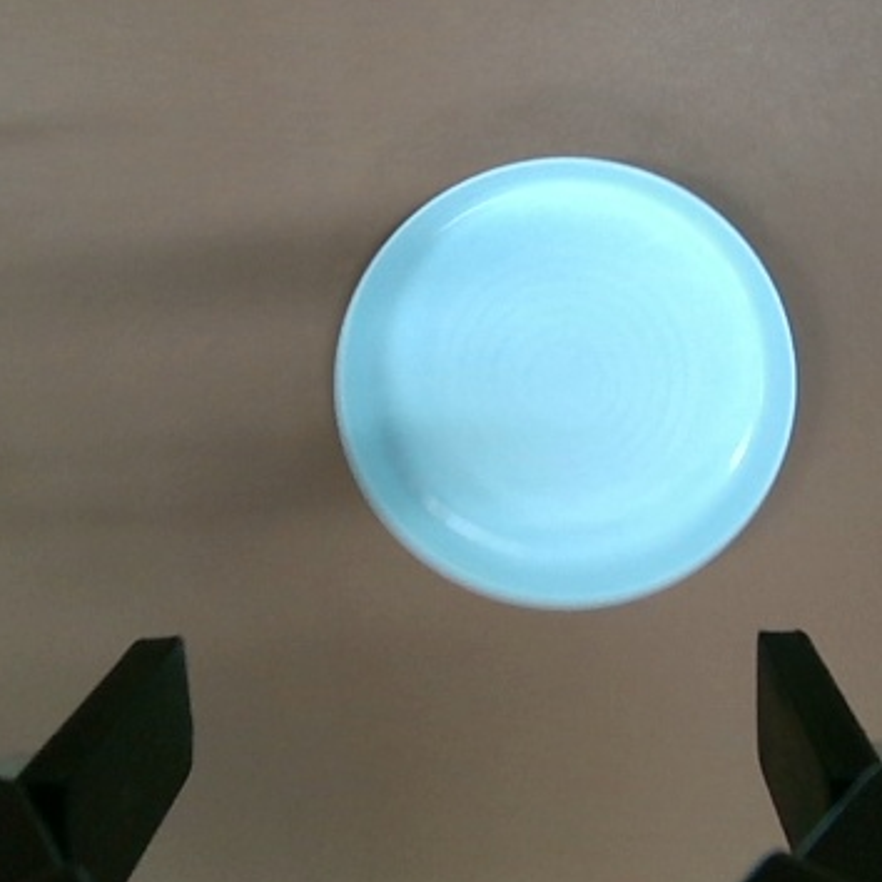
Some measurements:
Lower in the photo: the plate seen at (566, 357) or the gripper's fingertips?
The gripper's fingertips.
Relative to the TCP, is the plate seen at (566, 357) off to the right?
Yes.
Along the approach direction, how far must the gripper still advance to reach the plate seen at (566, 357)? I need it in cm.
23.7 cm.
